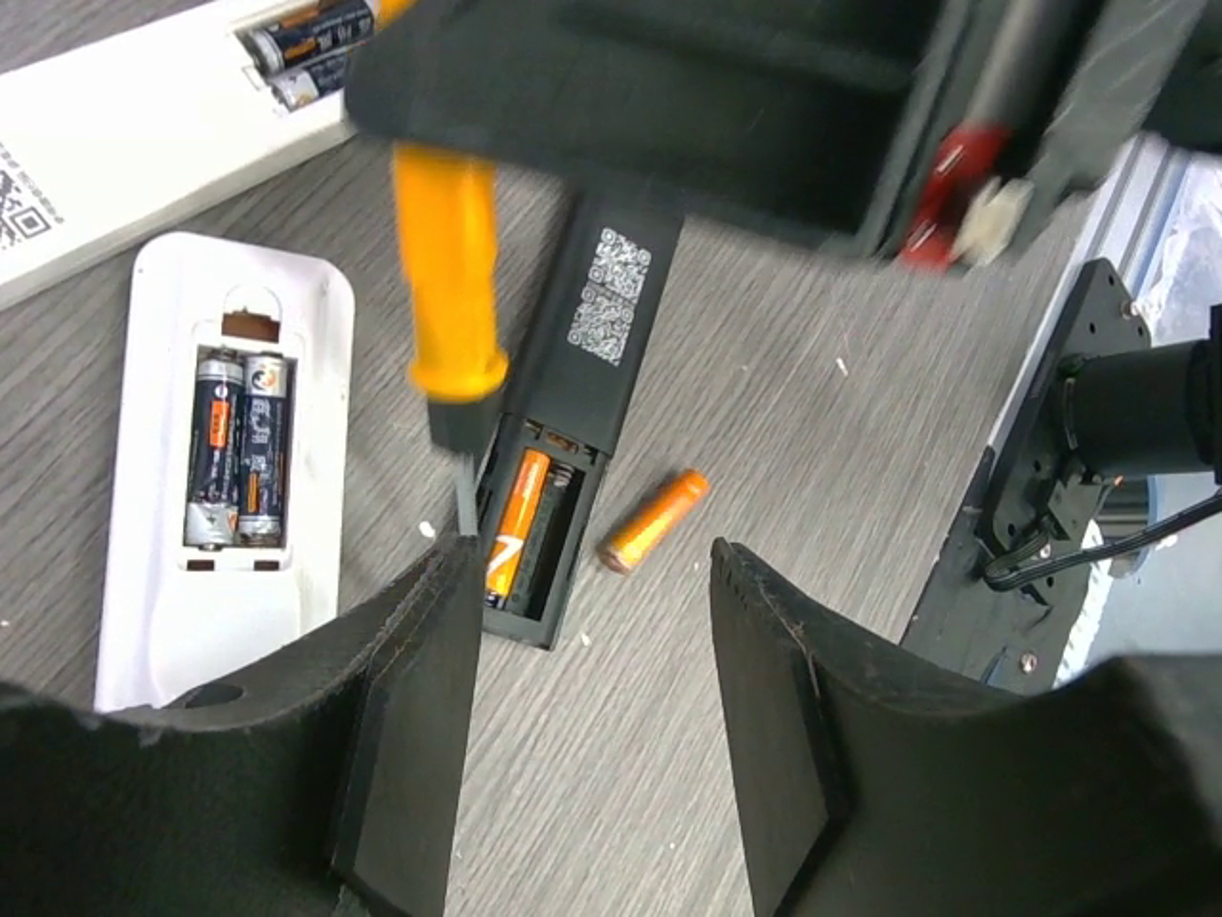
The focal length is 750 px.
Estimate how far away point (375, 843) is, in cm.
7.8
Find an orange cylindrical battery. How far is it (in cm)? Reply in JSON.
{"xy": [625, 549], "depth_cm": 23.9}
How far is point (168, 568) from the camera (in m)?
0.161
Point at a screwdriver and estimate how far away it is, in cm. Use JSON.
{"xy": [443, 190], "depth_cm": 12.1}
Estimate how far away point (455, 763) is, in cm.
12.0
